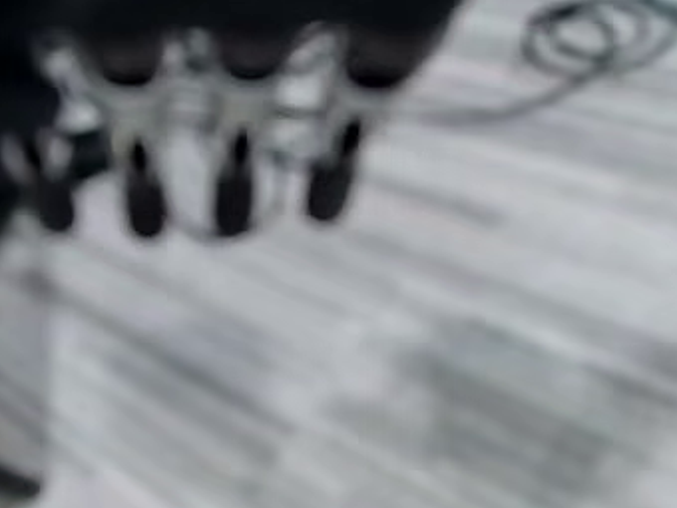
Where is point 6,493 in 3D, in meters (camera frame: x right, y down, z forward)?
(-0.323, 0.234, 0.548)

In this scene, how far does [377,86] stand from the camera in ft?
0.515

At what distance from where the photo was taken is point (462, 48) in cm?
92.9

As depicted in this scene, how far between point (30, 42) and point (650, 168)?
0.749 m

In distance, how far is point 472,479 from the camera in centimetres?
57.9

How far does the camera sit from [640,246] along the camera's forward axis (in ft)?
2.326

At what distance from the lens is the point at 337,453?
603 mm

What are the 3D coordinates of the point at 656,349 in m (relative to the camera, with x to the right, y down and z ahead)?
(0.281, 0.091, 0.639)

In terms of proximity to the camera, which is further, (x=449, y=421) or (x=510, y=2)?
(x=510, y=2)

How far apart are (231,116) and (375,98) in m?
0.041

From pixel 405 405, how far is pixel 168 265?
34.0 cm

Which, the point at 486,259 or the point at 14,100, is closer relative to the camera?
the point at 14,100

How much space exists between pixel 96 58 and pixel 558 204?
64.6 cm

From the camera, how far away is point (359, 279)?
0.720 m

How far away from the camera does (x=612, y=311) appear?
0.666 metres

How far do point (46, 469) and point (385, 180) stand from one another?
1.706 ft

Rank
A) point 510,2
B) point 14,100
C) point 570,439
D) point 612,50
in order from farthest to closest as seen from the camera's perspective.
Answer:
point 510,2 > point 612,50 > point 570,439 > point 14,100

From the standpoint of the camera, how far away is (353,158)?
0.184 m

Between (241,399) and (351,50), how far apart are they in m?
0.551

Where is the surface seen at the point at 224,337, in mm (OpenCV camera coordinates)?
(-127, 94, 698)

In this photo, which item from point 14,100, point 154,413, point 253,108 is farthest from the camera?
point 154,413

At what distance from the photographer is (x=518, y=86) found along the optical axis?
2.856 feet

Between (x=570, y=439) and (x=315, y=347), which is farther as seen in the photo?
(x=315, y=347)
